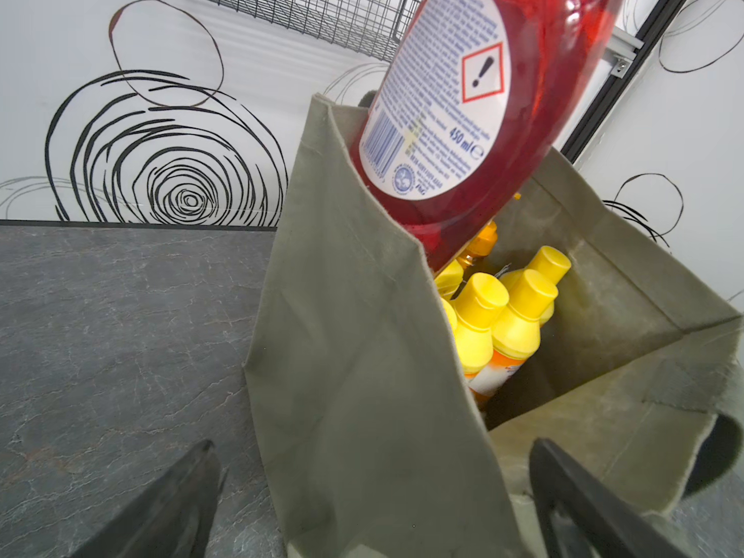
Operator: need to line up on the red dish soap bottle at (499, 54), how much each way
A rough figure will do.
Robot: Move 0.05 m right and 0.09 m up to align with the red dish soap bottle.
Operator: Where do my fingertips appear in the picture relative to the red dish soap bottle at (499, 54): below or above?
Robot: In the picture, the fingertips are below the red dish soap bottle at (499, 54).
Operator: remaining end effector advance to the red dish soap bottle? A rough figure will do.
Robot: 0.08 m from the fingertips.
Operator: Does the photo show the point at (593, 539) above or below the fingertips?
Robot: In the photo, the point at (593, 539) is below the fingertips.
